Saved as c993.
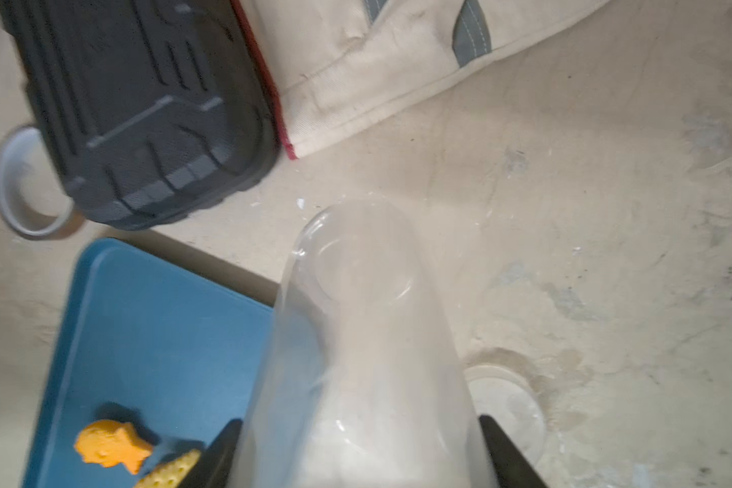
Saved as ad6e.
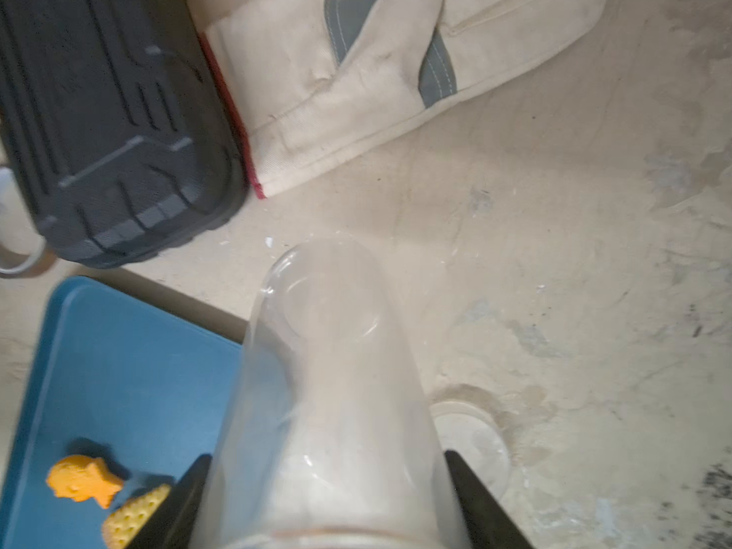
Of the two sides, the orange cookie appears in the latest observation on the left.
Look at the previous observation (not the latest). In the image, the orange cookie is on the left.
